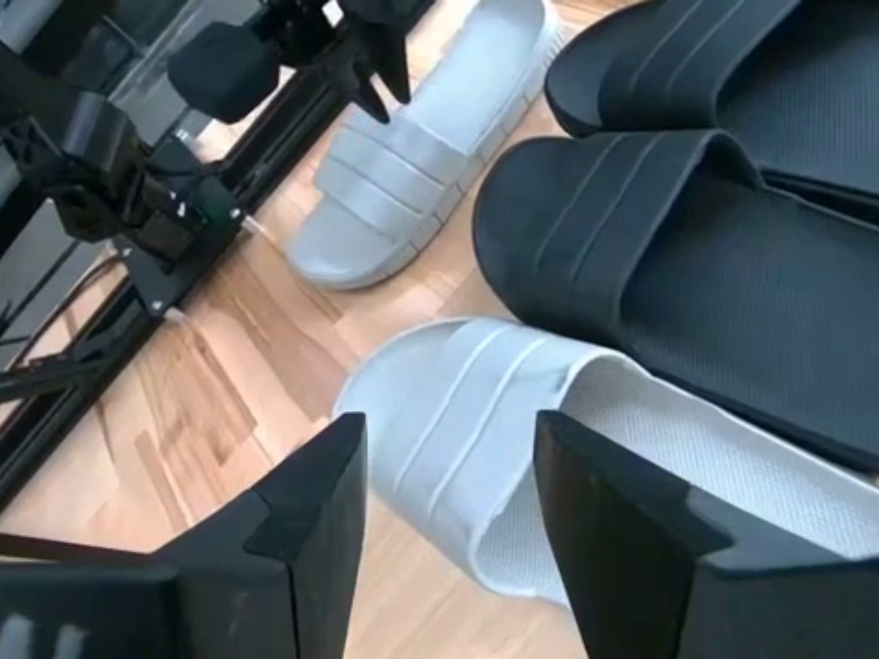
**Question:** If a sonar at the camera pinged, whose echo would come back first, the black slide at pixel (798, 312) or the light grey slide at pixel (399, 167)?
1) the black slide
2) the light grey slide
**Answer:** 1

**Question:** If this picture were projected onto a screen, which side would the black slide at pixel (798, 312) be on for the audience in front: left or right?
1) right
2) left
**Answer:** 1

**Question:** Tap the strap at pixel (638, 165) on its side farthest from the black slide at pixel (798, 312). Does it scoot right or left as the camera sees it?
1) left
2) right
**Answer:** 2

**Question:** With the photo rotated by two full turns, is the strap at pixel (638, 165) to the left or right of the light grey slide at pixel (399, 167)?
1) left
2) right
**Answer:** 2

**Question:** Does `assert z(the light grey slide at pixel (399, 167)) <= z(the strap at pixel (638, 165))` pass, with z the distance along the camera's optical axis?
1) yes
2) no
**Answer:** 2

